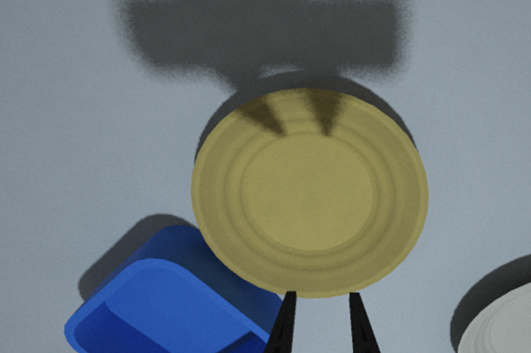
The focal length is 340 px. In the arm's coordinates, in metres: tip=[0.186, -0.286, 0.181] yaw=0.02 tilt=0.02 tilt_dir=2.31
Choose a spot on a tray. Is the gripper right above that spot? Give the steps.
Tray: pixel (175, 322)
Spot straight below the gripper: (326, 181)
Gap right in the image ≈ -0.143 m
Gap up in the image ≈ -0.153 m
Image right, in the arm's axes = (cos(yaw), sin(yaw)) = (cos(0.02), sin(0.02)) = (1.000, 0.020)
Image up, in the arm's axes = (-sin(yaw), cos(yaw)) = (-0.020, 1.000)
Move = gap right * image right + gap up * image up = -0.143 * (1.000, 0.020) + (-0.153) * (-0.020, 1.000) = (-0.140, -0.156) m
New position = tip + move = (0.186, -0.286) + (-0.140, -0.156) = (0.046, -0.442) m
Length of the move = sqrt((-0.140)^2 + (-0.156)^2) = 0.210 m
Lined up (within 0.02 m)? 0.210 >= 0.02, so no
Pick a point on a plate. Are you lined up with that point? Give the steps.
Plate: pixel (310, 193)
Spot straight below the gripper: (326, 181)
Gap right in the image ≈ -0.012 m
Gap up in the image ≈ -0.011 m
Image right, in the arm's axes = (cos(yaw), sin(yaw)) = (cos(0.02), sin(0.02)) = (1.000, 0.020)
Image up, in the arm's axes = (-sin(yaw), cos(yaw)) = (-0.020, 1.000)
Move = gap right * image right + gap up * image up = -0.012 * (1.000, 0.020) + (-0.011) * (-0.020, 1.000) = (-0.012, -0.011) m
New position = tip + move = (0.186, -0.286) + (-0.012, -0.011) = (0.174, -0.297) m
Length of the move = sqrt((-0.012)^2 + (-0.011)^2) = 0.016 m
Lined up (within 0.02 m)? 0.016 < 0.02, so yes
